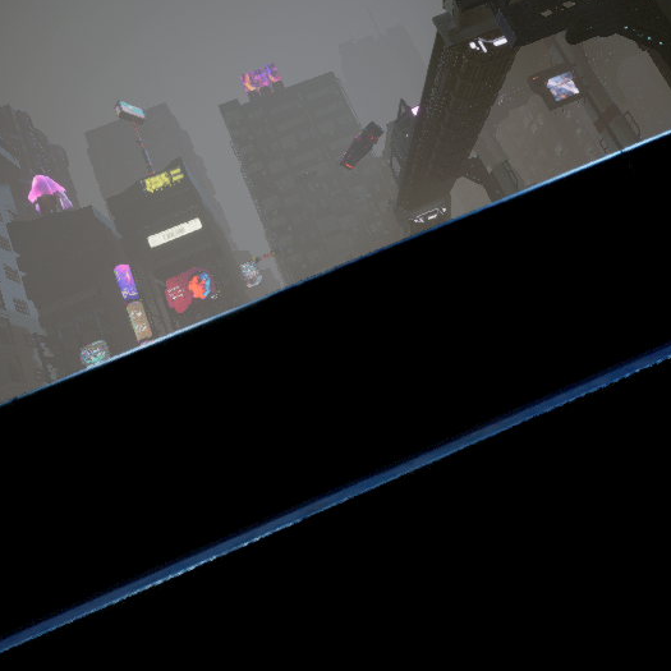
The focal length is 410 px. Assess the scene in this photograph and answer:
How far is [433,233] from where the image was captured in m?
0.77

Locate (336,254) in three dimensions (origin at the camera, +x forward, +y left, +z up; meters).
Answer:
(55.23, -0.18, 10.80)

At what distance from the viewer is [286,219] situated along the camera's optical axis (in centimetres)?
5644

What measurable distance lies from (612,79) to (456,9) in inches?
1813

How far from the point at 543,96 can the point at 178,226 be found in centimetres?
4538

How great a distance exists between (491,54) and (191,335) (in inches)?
1055

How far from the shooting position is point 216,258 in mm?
57834

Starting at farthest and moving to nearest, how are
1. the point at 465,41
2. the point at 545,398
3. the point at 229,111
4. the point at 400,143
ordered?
the point at 229,111
the point at 400,143
the point at 465,41
the point at 545,398

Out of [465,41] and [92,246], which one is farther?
[92,246]

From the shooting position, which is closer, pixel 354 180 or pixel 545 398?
pixel 545 398

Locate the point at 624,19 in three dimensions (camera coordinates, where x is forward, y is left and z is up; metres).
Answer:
(16.76, -11.74, 12.82)

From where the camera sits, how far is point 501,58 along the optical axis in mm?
21819

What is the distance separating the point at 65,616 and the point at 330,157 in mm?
64730

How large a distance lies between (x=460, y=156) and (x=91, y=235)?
168 feet

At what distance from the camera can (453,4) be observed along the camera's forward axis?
20.7 metres

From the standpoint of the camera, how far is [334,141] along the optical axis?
6124cm

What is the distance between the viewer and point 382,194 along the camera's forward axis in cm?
5828

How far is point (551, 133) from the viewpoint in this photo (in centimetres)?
6449

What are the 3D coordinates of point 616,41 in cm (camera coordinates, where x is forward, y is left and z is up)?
(4795, -3273, 3418)

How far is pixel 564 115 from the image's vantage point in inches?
2467

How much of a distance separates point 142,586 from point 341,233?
57171 mm

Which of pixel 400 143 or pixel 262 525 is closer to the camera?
pixel 262 525

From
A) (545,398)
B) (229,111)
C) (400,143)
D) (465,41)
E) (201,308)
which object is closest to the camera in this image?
(545,398)
